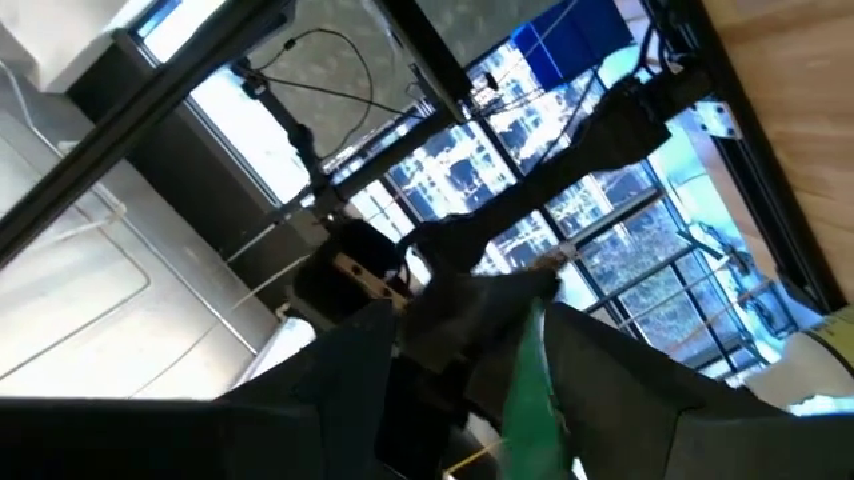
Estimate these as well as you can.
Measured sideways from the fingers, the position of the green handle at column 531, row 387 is 1.6 cm to the right.
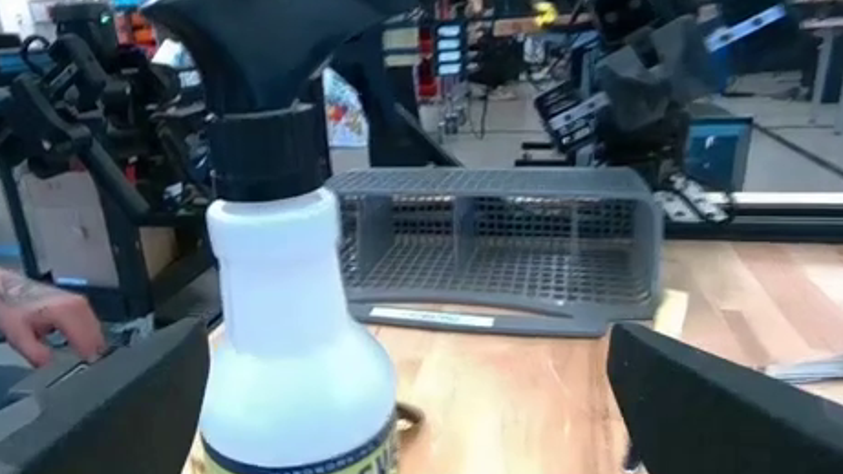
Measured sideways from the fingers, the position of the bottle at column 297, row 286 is 2.7 cm to the left.
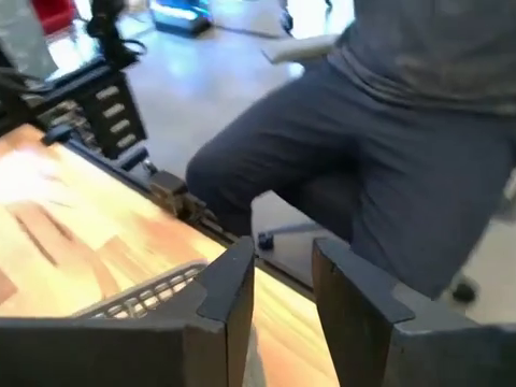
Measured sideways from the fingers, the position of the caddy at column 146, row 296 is 8.3 cm to the left.
